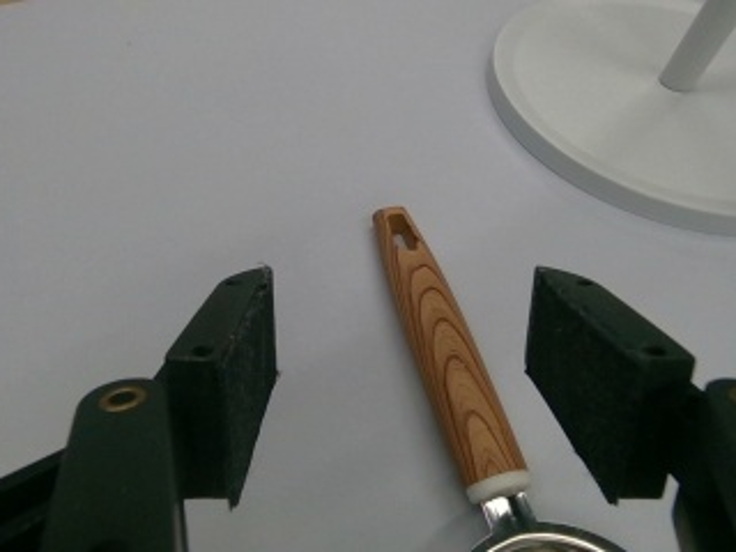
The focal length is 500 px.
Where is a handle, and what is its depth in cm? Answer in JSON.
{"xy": [458, 389], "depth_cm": 15.8}
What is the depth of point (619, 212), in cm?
23.4
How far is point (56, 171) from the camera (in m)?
0.23
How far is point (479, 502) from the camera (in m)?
0.15
